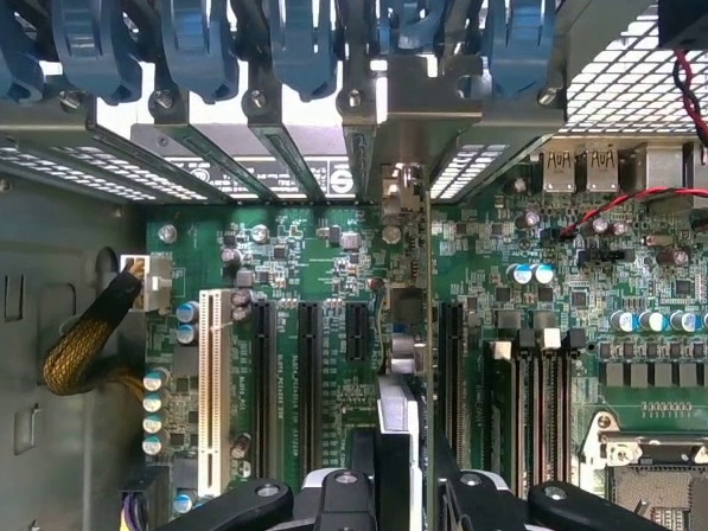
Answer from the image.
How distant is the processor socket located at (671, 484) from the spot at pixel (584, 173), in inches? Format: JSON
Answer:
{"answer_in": 5.5}
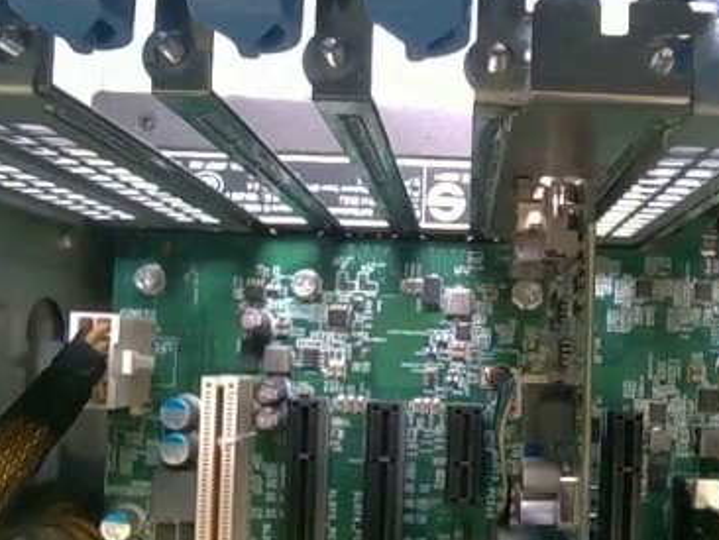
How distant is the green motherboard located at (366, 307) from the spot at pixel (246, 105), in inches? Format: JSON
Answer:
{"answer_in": 4.1}
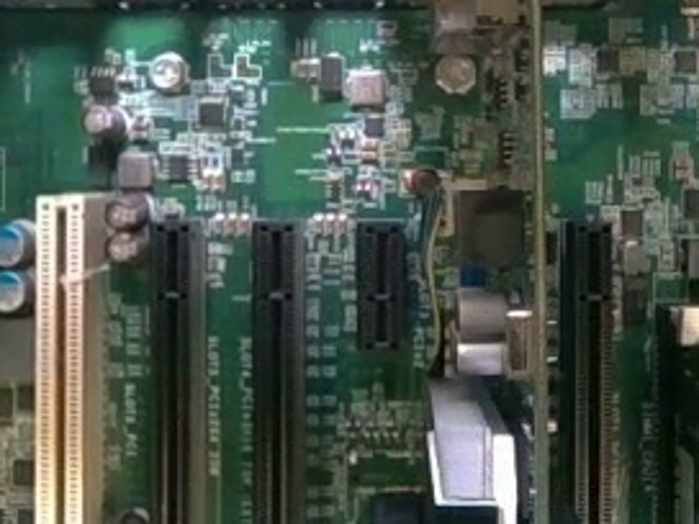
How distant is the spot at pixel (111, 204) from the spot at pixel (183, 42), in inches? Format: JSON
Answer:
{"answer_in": 1.4}
